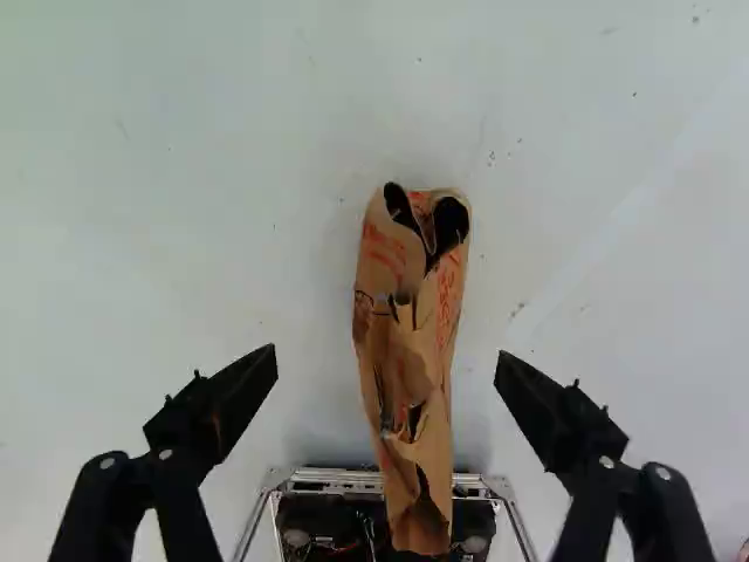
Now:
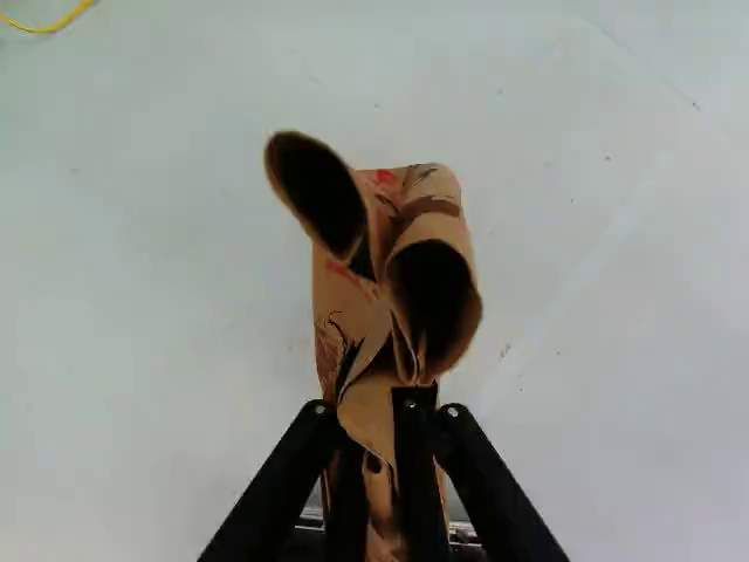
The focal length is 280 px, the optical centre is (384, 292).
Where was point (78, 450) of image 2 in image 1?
[73, 435]
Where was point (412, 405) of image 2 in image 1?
on the gripper
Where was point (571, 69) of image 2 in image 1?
out of view
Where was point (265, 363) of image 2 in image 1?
[233, 345]
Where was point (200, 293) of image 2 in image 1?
[133, 272]
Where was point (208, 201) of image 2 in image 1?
[100, 146]
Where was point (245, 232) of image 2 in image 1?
[162, 186]
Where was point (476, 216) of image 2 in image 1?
[488, 130]
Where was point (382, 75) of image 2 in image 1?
out of view
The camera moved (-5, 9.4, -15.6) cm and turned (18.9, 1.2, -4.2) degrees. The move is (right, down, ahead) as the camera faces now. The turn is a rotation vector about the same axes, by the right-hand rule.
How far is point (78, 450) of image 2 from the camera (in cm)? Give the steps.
In image 1: (73, 435)
Lens distortion: too large to triangulate
Depth ~ 64.5 cm
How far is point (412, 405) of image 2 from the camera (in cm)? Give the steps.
In image 1: it moves with the camera, so can't triangulate
Depth ~ 13.0 cm
